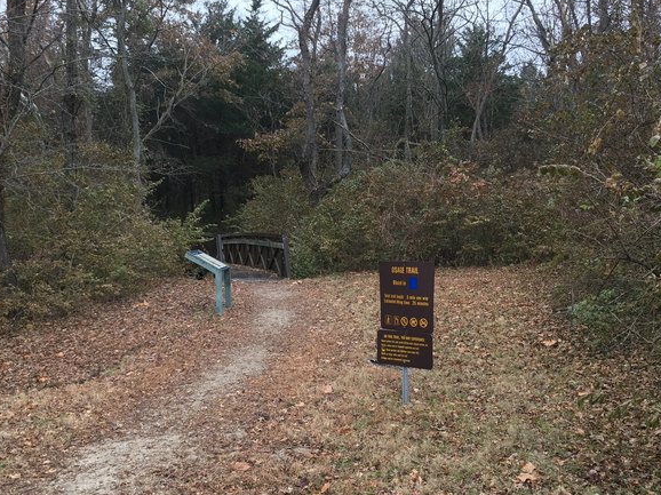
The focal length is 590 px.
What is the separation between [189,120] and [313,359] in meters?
23.8

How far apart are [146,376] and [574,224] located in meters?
6.13

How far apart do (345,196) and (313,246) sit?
1801 mm

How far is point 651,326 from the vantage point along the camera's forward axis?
18.6 feet

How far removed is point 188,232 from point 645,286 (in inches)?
485

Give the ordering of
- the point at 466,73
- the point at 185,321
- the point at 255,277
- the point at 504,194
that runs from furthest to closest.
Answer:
the point at 466,73 > the point at 255,277 > the point at 504,194 > the point at 185,321

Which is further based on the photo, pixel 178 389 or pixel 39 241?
pixel 39 241

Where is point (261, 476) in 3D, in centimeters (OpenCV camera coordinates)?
(-57, 187, 471)

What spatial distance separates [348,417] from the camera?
574 centimetres

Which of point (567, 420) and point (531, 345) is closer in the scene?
point (567, 420)

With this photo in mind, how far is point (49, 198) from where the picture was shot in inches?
448

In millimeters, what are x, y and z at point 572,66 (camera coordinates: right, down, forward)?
(4129, -3073, 10203)

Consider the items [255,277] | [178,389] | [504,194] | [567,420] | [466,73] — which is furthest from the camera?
[466,73]

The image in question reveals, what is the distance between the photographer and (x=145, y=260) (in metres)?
12.7

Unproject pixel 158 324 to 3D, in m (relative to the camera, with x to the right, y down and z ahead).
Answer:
(-2.87, 1.28, 9.77)

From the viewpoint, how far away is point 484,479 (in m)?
4.42

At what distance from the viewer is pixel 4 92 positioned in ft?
35.7

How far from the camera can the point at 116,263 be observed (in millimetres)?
11564

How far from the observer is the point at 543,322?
8.23 meters

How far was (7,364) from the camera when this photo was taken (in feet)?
27.3

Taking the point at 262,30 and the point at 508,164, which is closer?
the point at 508,164

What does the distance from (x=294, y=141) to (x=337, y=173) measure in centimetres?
530

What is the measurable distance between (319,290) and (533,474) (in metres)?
8.40
